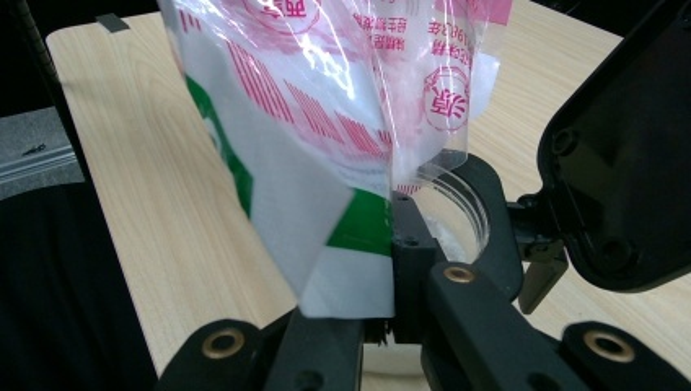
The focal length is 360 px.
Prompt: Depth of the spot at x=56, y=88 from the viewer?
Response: approximately 318 millimetres

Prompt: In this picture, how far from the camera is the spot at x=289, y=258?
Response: approximately 64 millimetres

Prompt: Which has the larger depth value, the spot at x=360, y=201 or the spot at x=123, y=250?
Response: the spot at x=123, y=250

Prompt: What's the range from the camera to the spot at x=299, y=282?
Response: approximately 65 millimetres

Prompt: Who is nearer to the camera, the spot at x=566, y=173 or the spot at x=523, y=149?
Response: the spot at x=566, y=173

